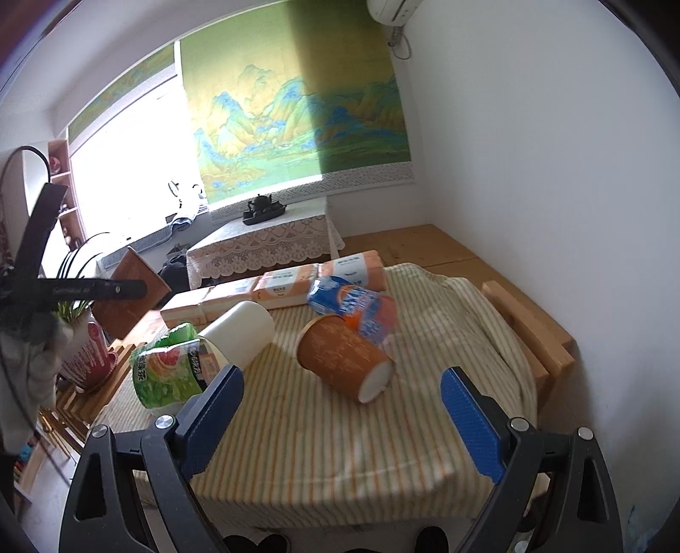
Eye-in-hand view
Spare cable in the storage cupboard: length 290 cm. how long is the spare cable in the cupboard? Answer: 290 cm
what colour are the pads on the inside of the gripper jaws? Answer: The pads are blue.
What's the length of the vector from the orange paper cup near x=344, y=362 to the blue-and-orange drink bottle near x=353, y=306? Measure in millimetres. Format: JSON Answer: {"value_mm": 89}
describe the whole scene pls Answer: A gripper with two open jaws faces a cloth-covered table holding a few containers lying on their sides. Behind it there's a window with a painted landscape blind and a smaller table with a lace cover. A plain white wall runs along the right side.
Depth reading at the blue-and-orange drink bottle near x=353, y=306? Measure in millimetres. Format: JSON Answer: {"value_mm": 313}
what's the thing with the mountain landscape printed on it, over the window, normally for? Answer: blocking out sunlight
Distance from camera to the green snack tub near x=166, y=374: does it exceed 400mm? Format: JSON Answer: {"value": false}
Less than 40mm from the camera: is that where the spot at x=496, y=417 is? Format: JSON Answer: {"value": false}
